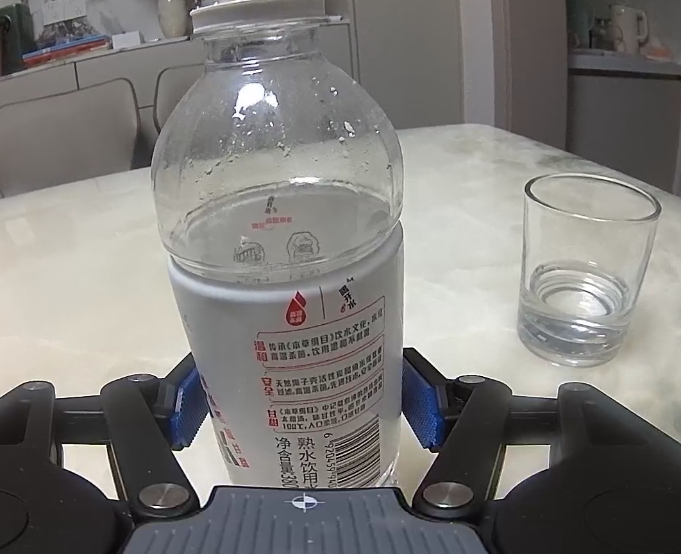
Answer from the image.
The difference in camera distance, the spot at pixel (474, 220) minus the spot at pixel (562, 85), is -94.3 cm.
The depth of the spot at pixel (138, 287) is 33.4 cm.
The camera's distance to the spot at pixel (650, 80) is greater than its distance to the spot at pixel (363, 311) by 150.1 cm.
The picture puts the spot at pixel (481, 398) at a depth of 9.5 cm.
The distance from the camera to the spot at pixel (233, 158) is 8.6 cm.
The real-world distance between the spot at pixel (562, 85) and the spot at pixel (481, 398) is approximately 156.1 cm.
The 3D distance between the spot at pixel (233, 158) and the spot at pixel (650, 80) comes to 216.6 cm.
